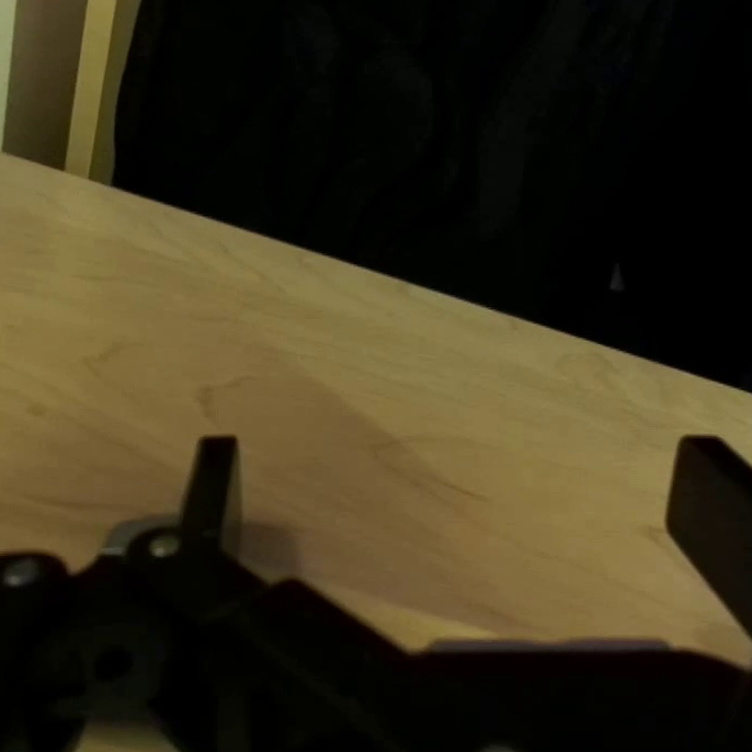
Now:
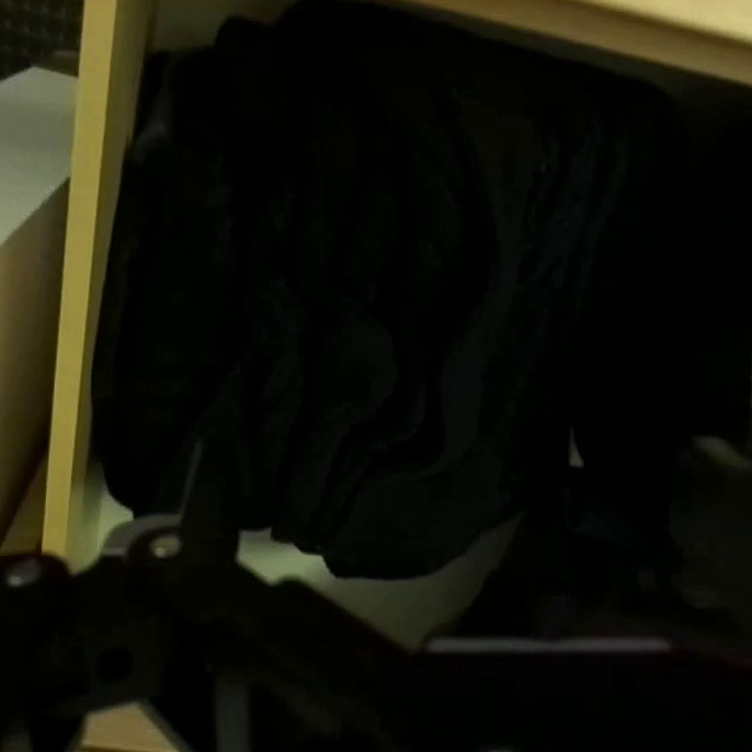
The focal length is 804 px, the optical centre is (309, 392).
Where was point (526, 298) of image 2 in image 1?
[588, 66]
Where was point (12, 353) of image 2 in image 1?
[45, 97]
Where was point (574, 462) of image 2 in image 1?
[615, 287]
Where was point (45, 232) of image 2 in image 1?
out of view
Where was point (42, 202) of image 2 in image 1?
out of view
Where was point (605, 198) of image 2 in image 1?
out of view
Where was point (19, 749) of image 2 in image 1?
on the gripper
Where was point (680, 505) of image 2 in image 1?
on the gripper
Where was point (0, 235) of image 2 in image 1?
out of view
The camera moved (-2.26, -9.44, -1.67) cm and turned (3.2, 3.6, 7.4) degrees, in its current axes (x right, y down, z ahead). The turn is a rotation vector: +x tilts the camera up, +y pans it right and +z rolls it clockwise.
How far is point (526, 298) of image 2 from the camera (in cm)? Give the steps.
Same point in image 1: (588, 66)
Lens distortion: small
Without the rotation = (588, 66) rotated by (-3.2, -3.6, -7.4) degrees = (488, 94)
Disparity in y = 94 − 298 = -204 px
Pixels from centre = 94 − 392 = -298 px
Depth = (focal length × move down − pixels from centre × move ahead) / disparity = (804 × (-9.44) − (-298) × (-1.67)) / (-204) = (-7589.76 − 497.66) / (-204) = -8087.42 / (-204) = 39.6 cm
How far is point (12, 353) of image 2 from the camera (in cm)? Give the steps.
Same point in image 1: (45, 97)
Lens distortion: small
Without the rotation = (45, 97) rotated by (-3.2, -3.6, -7.4) degrees = (-40, 180)
Disparity in y = 180 − 353 = -173 px
Pixels from centre = 180 − 392 = -212 px
Depth = (focal length × move down − pixels from centre × move ahead) / disparity = (804 × (-9.44) − (-212) × (-1.67)) / (-173) = (-7589.76 − 354.04) / (-173) = -7943.8 / (-173) = 45.9 cm
